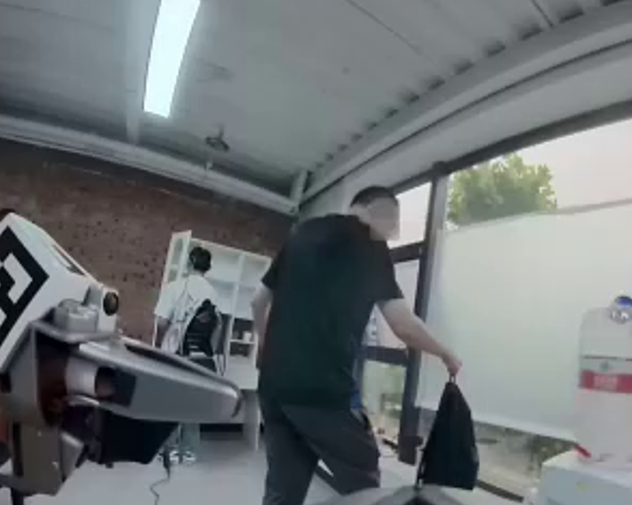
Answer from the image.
(1) Along the viewing direction, how far away is the surface at x=134, y=355? Use feet. Number only.
Solution: 0.7
(2) Q: distance between the surface at x=598, y=463 and the surface at x=134, y=355? Use feet. Number only.
Solution: 3.4
(3) The surface at x=226, y=153 — depth? Use feet. Number only.
Solution: 11.8
(4) How much farther away does the surface at x=555, y=250 sit than the surface at x=598, y=463? Use feet. Number only.
Solution: 3.0
(5) Which has the larger depth value, the surface at x=491, y=263 or the surface at x=220, y=218?
Solution: surface at x=220, y=218
